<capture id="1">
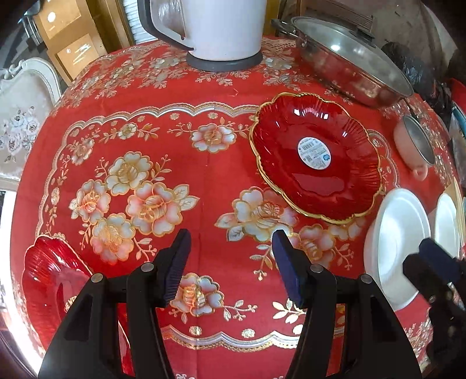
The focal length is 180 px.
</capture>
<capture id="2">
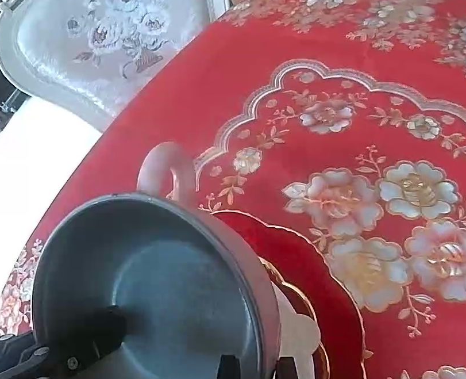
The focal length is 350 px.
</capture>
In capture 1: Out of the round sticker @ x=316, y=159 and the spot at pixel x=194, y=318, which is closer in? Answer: The spot at pixel x=194, y=318.
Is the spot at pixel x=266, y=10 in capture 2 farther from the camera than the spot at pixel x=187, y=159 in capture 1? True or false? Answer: True.
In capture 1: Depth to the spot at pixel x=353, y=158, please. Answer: 0.184 m.
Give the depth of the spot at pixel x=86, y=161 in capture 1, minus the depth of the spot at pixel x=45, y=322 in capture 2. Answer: 0.056 m.
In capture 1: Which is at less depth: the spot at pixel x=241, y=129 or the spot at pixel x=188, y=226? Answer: The spot at pixel x=188, y=226.
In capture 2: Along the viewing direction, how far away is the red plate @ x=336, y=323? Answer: 0.172 m.
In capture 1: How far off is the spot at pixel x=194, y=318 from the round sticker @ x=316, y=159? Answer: 0.210 m.
